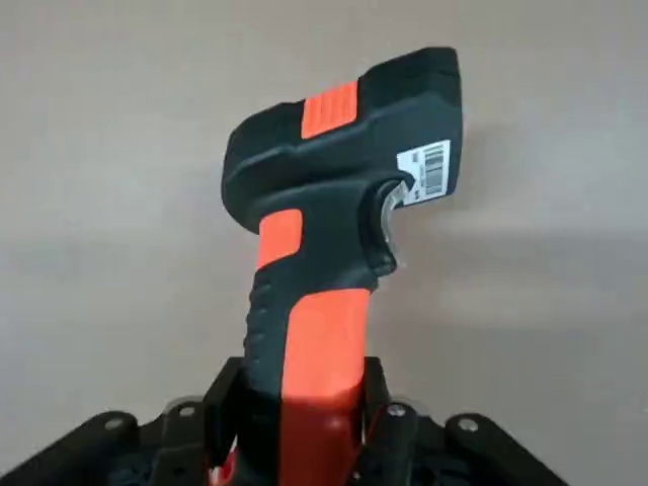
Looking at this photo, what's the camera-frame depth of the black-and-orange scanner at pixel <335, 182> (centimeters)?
Approximately 12.7 cm.

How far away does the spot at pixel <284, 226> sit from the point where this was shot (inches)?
The camera is 5.1 in from the spot at pixel <284, 226>.

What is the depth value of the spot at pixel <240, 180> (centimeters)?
13.5 cm from the camera.

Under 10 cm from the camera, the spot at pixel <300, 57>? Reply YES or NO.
NO

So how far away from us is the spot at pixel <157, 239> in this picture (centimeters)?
It's about 26.4 cm away.

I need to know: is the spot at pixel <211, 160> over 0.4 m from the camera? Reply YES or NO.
NO

